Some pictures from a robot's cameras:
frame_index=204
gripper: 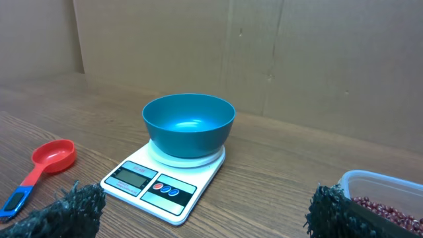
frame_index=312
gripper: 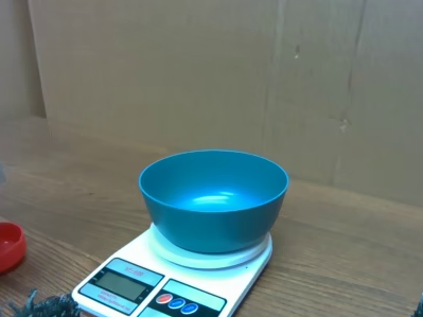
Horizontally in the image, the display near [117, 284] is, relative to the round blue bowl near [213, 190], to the left.
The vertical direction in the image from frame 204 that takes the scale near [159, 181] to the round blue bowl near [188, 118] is up.
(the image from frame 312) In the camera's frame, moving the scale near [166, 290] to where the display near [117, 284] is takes 5 cm to the left, 0 cm up and 1 cm forward.
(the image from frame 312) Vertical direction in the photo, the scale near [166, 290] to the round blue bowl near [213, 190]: up.
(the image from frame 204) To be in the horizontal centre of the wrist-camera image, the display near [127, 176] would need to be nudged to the right.
